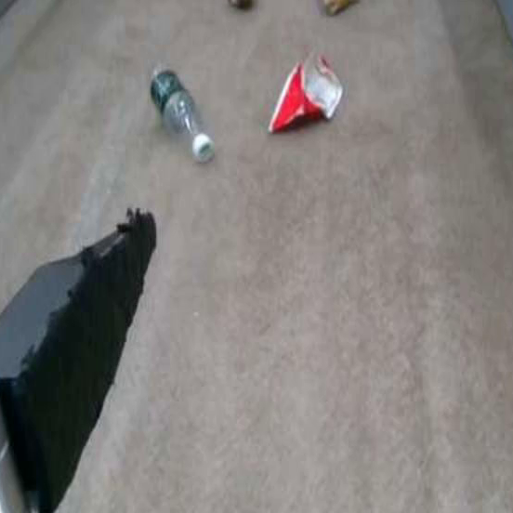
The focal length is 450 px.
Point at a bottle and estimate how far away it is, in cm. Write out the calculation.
Pixel: (178, 109)
Opposite edges: (164, 124), (196, 108)
Size in the image = sqrt((196 - 164)**2 + (124 - 108)**2) = 36 px
Physical size ~ 5.9 cm
Depth = focal length * physical size / size in the image = 450 * 5.9 / 36 = 73.8 cm
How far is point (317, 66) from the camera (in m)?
0.797
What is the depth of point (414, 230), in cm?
61.2
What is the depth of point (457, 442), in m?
0.448
